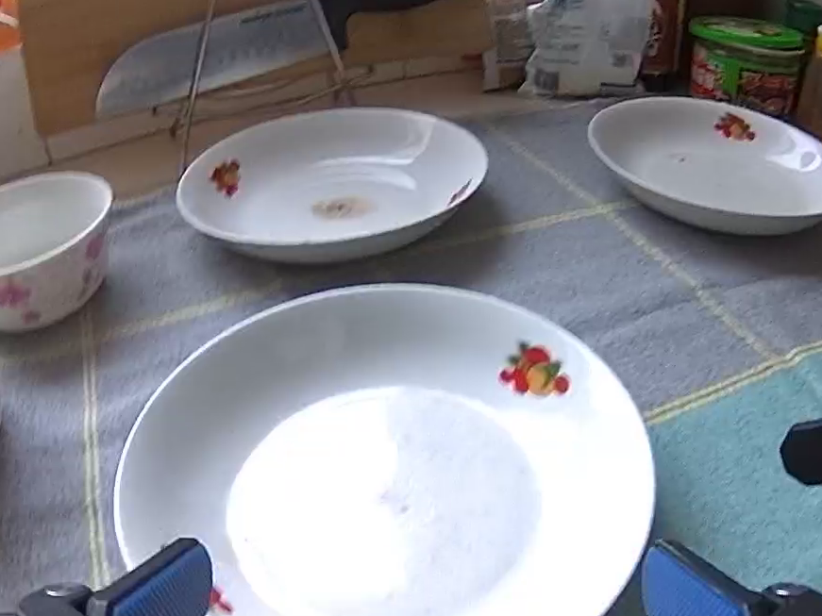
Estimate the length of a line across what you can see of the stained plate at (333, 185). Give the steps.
Actual span ≈ 17.7 cm
Edge pixels: (176, 202), (486, 169)
Span in the image = √((486 - 176)² + (202 - 169)²) = 312 px
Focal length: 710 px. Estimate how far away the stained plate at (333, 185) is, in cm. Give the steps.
Depth = focal length × actual span / span in the image = 710 × 17.7 / 312 = 40.3 cm
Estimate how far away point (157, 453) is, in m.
0.233
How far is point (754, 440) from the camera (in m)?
0.271
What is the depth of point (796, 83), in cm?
52.0
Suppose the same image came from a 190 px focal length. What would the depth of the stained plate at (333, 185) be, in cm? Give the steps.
Depth = focal length × actual span / span in the image = 190 × 17.7 / 312 = 10.8 cm
